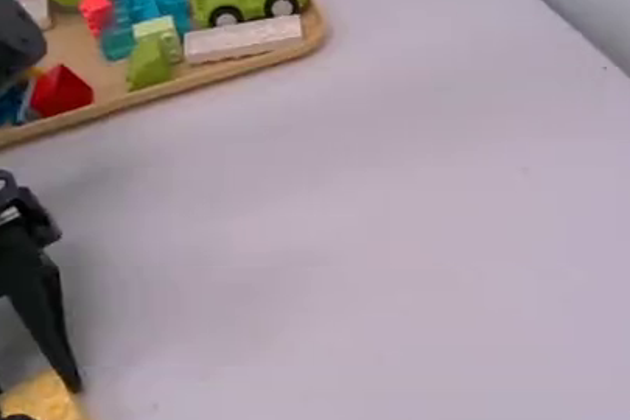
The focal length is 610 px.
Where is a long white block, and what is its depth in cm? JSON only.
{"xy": [243, 39], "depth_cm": 49.1}
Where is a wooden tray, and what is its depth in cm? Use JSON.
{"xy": [313, 28], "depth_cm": 50.8}
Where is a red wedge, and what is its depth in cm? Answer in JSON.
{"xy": [61, 94], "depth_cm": 45.3}
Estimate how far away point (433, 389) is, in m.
0.304
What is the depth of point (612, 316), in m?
0.319
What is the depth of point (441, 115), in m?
0.432
